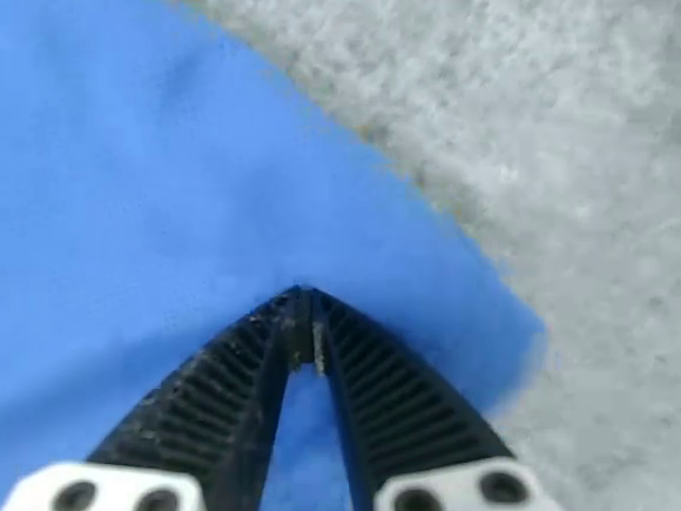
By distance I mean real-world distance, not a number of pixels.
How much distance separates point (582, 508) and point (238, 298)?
12.5cm

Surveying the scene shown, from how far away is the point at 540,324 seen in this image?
5.54 inches

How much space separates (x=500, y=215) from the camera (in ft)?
0.42

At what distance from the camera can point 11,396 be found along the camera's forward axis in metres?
0.13

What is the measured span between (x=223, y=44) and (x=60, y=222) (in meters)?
0.05

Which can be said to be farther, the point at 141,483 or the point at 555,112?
the point at 555,112

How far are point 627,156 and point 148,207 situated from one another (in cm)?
11.1

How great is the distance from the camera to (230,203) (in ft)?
0.39

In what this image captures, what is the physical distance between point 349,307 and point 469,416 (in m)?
0.04

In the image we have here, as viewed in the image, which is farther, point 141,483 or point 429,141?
point 429,141

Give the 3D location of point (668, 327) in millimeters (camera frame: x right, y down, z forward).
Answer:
(88, 19, 147)

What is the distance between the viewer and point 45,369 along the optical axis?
0.414ft

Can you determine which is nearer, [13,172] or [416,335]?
[13,172]

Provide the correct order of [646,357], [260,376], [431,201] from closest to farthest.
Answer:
[260,376], [431,201], [646,357]

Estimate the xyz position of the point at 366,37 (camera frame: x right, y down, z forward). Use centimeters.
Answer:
(0.5, -4.5, 11.1)

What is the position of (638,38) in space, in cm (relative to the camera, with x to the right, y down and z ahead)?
(6.4, -4.7, 11.7)

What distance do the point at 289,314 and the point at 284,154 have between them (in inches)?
1.41

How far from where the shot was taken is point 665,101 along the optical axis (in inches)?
4.83

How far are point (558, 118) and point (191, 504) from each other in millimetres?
106

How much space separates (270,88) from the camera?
4.37 inches

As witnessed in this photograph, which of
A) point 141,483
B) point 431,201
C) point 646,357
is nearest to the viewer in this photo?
point 141,483

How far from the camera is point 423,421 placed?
92 millimetres

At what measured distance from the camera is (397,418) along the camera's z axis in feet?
0.30
